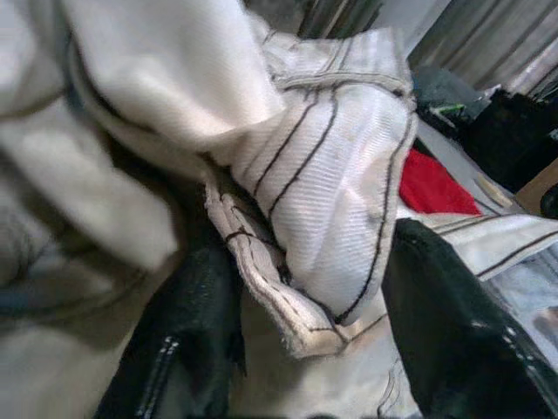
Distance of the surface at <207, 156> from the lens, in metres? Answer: 0.08 m from the camera.
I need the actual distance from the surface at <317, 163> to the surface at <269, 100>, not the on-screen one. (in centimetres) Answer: Approximately 2 cm.
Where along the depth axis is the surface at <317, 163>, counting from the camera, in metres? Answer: It's 0.08 m away.
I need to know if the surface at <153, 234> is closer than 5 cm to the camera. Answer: Nope
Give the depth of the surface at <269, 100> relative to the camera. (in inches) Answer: Looks like 3 in.
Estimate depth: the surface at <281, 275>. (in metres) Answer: Somewhere near 0.08 m.
